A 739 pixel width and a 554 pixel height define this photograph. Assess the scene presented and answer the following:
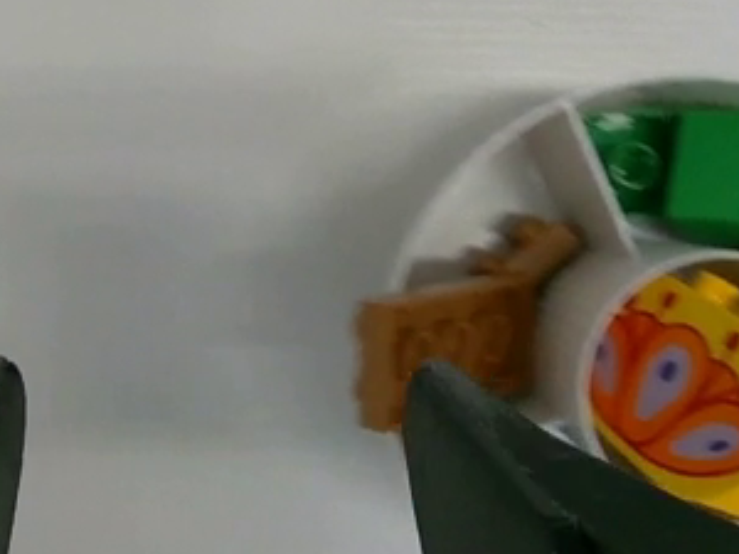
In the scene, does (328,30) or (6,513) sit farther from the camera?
(328,30)

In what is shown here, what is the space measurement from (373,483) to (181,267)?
0.102 m

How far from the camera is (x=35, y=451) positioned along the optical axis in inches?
13.44

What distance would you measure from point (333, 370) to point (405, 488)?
0.048 meters

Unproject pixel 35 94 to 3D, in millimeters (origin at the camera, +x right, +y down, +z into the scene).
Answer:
(-119, -65, 332)

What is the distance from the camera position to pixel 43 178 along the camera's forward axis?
334 mm

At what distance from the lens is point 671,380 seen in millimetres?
217

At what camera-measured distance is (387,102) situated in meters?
0.337

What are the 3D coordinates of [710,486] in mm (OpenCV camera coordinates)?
(66, 41, 203)

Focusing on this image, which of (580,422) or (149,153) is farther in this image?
(149,153)

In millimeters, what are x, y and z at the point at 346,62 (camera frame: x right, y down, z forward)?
(-9, -74, 336)

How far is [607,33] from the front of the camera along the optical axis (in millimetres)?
339

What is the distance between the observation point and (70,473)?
1.124ft

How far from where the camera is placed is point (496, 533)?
0.104 m

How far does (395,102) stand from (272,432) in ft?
0.404

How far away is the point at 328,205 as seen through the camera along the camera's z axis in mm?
339

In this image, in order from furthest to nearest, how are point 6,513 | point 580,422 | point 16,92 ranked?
point 16,92 → point 580,422 → point 6,513

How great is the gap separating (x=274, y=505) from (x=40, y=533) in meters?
0.086

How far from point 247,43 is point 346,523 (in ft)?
0.565

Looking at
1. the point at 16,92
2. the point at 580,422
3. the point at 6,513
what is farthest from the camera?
the point at 16,92

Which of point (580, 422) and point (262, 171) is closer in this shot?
point (580, 422)

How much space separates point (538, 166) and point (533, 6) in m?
0.084

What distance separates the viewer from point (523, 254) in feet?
0.913
